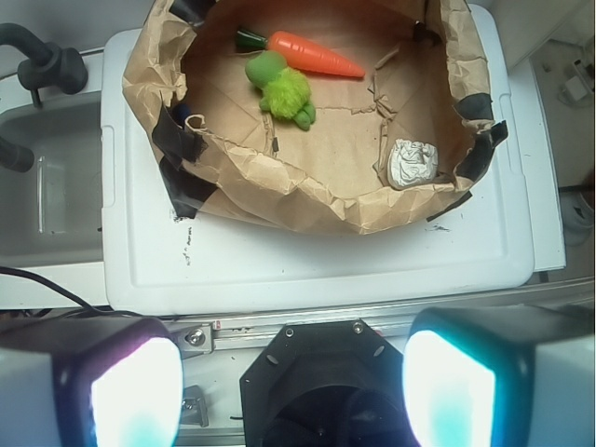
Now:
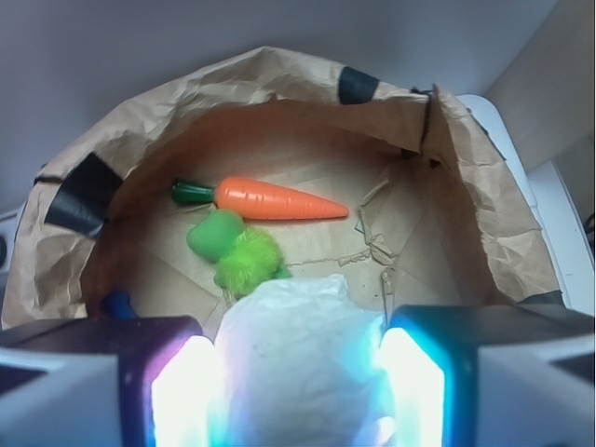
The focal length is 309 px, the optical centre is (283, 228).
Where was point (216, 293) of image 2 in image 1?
[257, 118]
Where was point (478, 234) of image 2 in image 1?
[445, 58]
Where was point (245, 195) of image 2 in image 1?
[290, 45]
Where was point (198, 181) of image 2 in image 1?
[255, 32]
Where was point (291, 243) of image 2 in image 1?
[318, 92]
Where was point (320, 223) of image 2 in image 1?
[342, 80]
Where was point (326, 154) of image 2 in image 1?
[356, 29]
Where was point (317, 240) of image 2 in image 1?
[337, 92]
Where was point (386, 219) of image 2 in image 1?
[392, 85]
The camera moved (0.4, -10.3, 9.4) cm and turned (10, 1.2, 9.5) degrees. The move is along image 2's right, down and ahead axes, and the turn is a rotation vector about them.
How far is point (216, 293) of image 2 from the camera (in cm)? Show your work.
Match in image 1: (257, 118)
Lens distortion: small
Without the rotation = (257, 118) rotated by (-10, -1.2, -9.5) degrees = (239, 181)
Parallax in y = 181 - 293 = -112 px
Pixels from centre = 181 - 228 = -47 px
Depth = (focal length × move down - pixels from centre × move ahead) / parallax = (309 × (-10.3) - (-47) × 9.4) / (-112) = (-3182.7 - (-441.8)) / (-112) = -2740.9 / (-112) = 24.5 cm
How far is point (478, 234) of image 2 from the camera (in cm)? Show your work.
Match in image 1: (445, 58)
Lens distortion: too large to triangulate
Depth by eye ≈ 13.6 cm
